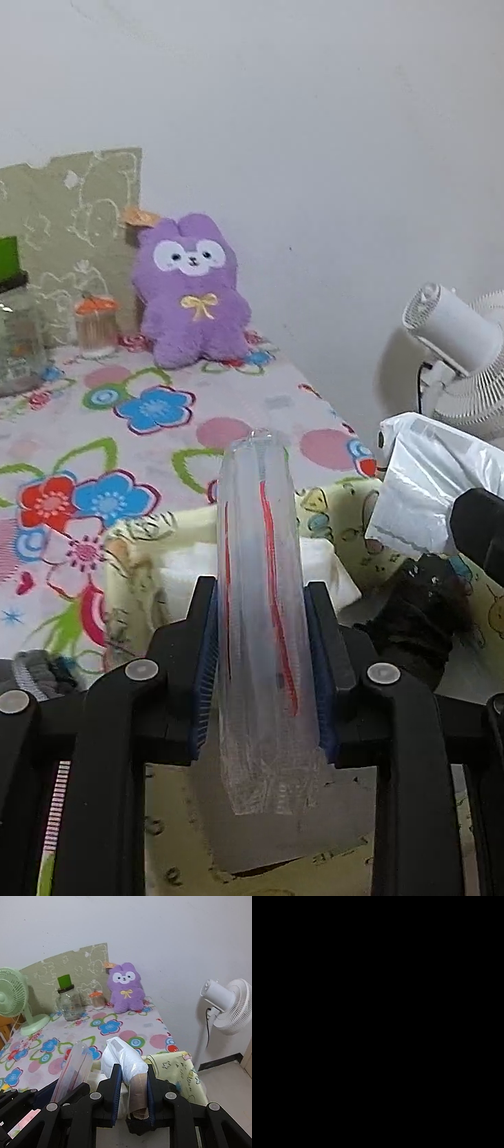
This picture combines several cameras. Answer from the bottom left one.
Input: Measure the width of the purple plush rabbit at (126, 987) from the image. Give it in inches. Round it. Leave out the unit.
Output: 5
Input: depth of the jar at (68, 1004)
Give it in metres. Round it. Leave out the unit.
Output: 0.52
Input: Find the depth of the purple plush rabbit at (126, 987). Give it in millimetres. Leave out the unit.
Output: 527
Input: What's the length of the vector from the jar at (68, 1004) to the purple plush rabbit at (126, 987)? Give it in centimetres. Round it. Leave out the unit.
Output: 24
